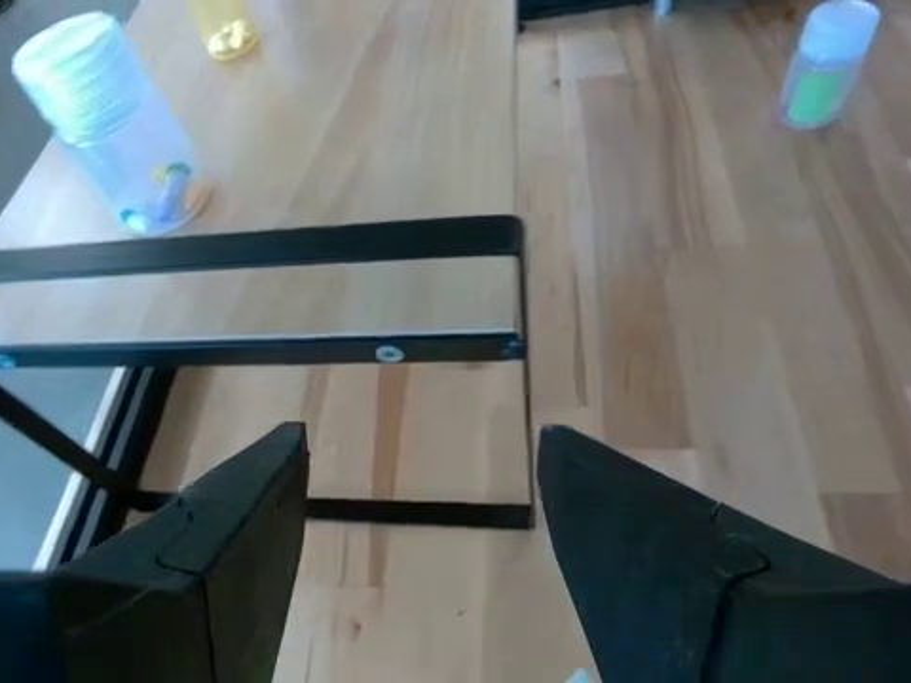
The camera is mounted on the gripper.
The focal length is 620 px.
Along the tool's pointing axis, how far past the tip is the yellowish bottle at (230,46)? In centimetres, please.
19.2 centimetres
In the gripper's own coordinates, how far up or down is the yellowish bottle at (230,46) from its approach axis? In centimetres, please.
8.7 centimetres up
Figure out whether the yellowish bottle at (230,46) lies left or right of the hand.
left
